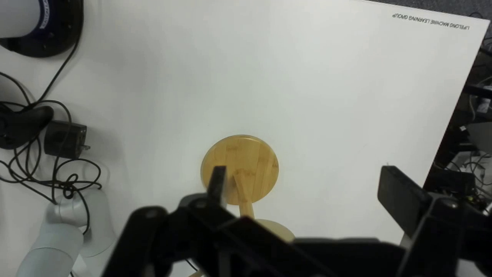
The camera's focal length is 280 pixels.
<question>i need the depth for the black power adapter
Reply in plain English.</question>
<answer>The camera sees the black power adapter at a depth of 488 millimetres.</answer>
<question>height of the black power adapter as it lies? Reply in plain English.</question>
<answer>As it sits, the black power adapter is 56 millimetres tall.</answer>
